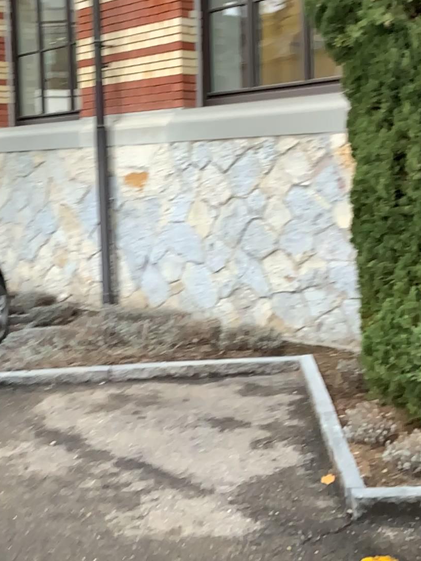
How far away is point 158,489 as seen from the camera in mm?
3750

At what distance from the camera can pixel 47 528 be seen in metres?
3.42

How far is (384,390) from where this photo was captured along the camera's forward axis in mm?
3835

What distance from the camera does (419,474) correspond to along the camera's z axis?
11.5 ft

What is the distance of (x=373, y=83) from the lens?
11.4 ft

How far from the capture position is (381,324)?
3.71m

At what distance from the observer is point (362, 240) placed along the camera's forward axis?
150 inches

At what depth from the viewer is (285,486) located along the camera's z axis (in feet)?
12.1

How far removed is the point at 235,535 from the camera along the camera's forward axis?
3.26 metres
